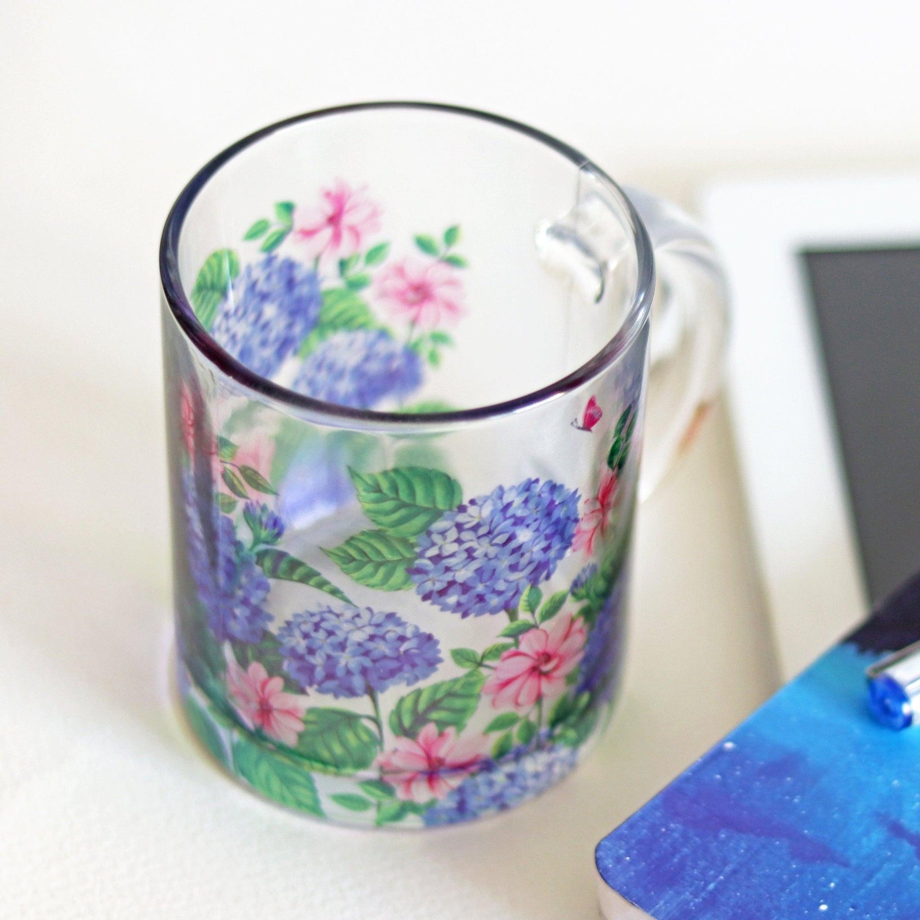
Input: How long is the mug rim in actual size? (in centimetres) A rough figure will do. Leave out the unit.
Output: 8
Input: please estimate depth for the mug handle
(in centimetres) A rough figure will do. Leave out the unit.
Output: 41
Input: how far the mug rim at (391,417) from the mug handle at (679,334)
(in centimetres) A rough figure will do. Leave out the unit.
Output: 11
